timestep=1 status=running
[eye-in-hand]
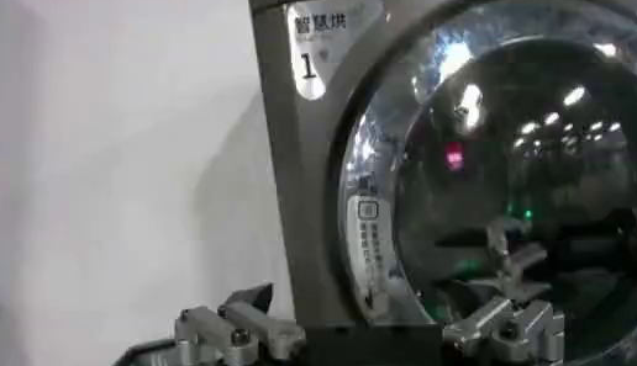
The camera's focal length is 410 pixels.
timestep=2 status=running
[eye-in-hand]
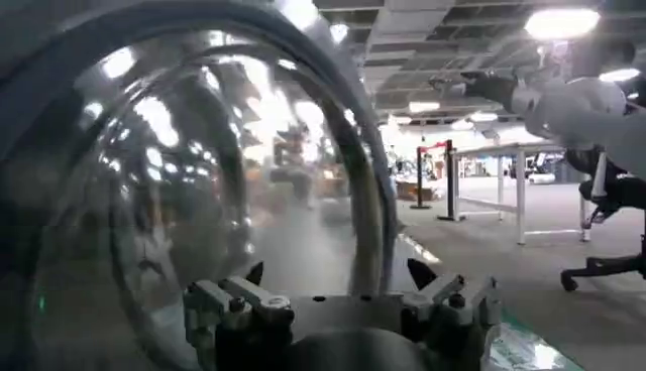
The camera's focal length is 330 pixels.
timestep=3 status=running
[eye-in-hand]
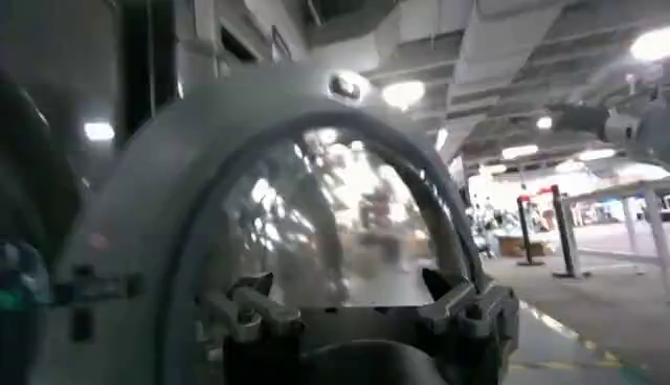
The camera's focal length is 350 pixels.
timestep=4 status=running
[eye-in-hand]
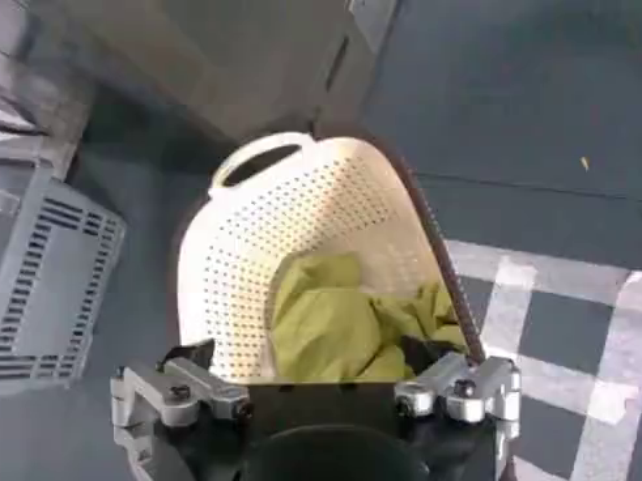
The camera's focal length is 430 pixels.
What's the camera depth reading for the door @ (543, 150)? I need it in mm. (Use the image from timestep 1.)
approximately 550 mm

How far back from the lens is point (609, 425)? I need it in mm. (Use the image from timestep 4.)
approximately 351 mm

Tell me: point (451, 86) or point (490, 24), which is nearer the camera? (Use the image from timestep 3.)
point (490, 24)

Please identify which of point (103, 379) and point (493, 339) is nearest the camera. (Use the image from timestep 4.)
point (493, 339)

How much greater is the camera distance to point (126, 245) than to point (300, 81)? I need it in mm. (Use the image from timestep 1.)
approximately 544 mm

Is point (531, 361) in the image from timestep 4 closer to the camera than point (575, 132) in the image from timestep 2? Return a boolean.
true

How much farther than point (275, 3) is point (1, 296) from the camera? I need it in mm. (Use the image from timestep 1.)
approximately 560 mm

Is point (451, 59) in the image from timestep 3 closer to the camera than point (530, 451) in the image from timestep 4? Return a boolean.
false

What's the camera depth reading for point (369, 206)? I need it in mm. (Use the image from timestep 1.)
approximately 514 mm

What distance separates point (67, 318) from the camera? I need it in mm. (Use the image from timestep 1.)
approximately 1068 mm

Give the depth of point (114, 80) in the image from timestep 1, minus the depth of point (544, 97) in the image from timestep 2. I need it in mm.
524 mm

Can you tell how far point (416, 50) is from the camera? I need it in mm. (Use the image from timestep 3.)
approximately 6316 mm

